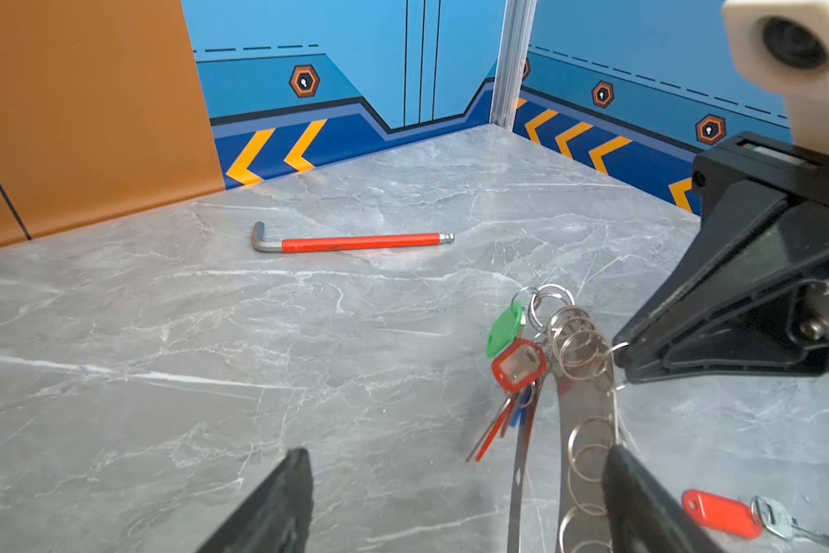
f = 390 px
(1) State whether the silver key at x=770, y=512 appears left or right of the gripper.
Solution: right
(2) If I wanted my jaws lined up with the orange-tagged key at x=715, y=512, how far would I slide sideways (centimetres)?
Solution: right by 18.0 centimetres
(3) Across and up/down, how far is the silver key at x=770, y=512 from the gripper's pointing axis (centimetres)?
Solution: right by 22.2 centimetres, down by 19.4 centimetres
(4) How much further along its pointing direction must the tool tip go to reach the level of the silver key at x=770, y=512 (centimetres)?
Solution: around 10.3 centimetres
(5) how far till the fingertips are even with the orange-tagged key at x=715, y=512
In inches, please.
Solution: around 4.0 inches
